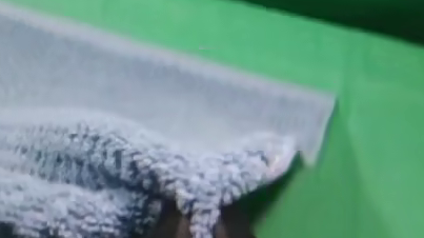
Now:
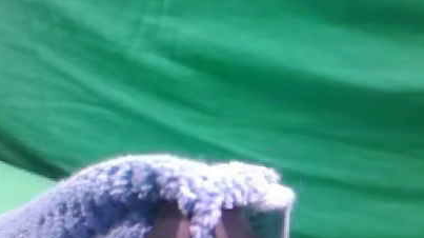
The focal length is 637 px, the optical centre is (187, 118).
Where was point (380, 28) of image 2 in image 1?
out of view
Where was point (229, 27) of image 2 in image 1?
out of view
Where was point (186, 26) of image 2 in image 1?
out of view
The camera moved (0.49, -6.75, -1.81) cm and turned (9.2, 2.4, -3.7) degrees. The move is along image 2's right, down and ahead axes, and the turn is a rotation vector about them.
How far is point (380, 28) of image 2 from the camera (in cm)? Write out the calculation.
In image 1: out of view, so can't triangulate
Depth ≈ 46.2 cm
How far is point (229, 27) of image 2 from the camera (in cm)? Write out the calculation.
In image 1: out of view, so can't triangulate
Depth ≈ 51.3 cm
